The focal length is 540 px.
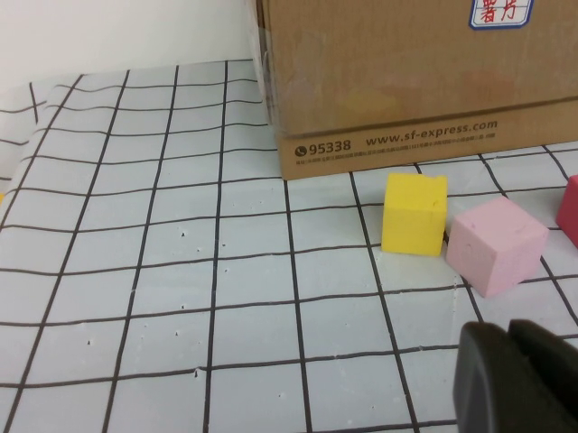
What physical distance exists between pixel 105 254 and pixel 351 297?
164 millimetres

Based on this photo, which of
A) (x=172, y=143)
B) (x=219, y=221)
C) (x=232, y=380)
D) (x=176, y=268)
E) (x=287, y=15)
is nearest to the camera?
(x=232, y=380)

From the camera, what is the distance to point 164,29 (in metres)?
0.54

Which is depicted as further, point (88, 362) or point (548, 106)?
point (548, 106)

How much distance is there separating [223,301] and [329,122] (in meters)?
0.14

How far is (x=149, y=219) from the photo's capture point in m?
0.38

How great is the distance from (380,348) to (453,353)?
0.122ft

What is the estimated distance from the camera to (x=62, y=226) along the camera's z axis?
1.259 feet

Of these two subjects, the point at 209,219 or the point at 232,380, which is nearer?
the point at 232,380

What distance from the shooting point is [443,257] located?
1.096 feet

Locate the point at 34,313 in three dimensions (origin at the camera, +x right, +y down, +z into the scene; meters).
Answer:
(-0.148, 0.053, 0.324)

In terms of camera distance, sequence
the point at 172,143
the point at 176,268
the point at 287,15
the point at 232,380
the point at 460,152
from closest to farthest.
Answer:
the point at 232,380
the point at 287,15
the point at 176,268
the point at 460,152
the point at 172,143

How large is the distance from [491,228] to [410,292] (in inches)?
2.26

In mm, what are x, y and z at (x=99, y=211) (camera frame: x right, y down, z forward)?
(-134, -9, 394)

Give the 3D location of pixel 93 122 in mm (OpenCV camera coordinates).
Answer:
(-173, -92, 493)

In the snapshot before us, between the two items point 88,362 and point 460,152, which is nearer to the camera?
point 88,362

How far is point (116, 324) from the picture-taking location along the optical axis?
0.31 meters

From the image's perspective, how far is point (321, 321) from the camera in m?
0.30

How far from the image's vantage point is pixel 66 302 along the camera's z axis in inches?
12.95

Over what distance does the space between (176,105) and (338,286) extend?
271 millimetres

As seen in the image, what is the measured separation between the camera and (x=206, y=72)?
1.817 feet

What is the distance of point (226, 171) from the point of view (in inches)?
16.58
